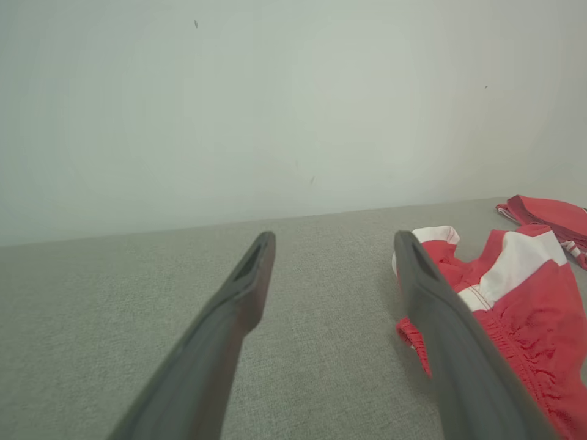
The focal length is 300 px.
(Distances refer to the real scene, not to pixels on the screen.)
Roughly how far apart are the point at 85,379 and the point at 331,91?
512 mm

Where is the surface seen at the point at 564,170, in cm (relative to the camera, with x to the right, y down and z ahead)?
(80.5, -15.1, 77.6)

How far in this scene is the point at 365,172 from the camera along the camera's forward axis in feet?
2.026

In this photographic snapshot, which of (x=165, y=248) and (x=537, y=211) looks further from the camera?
(x=537, y=211)

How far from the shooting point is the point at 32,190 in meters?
0.489

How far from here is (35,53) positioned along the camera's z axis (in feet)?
1.382

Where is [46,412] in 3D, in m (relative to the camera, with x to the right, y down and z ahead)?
(-0.154, 0.120, 0.190)

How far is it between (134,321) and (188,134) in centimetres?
34.0

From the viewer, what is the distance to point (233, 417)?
0.609 feet

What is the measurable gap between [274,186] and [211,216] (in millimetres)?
129

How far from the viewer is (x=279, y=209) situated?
606 mm

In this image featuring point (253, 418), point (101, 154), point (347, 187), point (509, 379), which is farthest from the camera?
point (347, 187)

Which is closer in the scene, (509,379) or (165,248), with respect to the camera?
(509,379)

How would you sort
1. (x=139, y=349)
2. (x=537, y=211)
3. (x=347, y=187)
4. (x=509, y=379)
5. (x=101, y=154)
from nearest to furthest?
(x=509, y=379) < (x=139, y=349) < (x=537, y=211) < (x=101, y=154) < (x=347, y=187)

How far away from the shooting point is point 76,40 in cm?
42.6

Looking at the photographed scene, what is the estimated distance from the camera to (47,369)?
21.5 centimetres

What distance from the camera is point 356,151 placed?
0.591 metres

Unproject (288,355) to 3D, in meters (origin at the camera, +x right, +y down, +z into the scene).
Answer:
(-0.004, 0.105, 0.227)

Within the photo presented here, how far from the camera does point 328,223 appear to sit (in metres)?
0.432

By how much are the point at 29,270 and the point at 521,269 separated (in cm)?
45.5

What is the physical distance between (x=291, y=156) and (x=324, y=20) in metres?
0.227

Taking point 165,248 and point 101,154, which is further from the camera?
point 101,154

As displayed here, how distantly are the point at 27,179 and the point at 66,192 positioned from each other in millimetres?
51
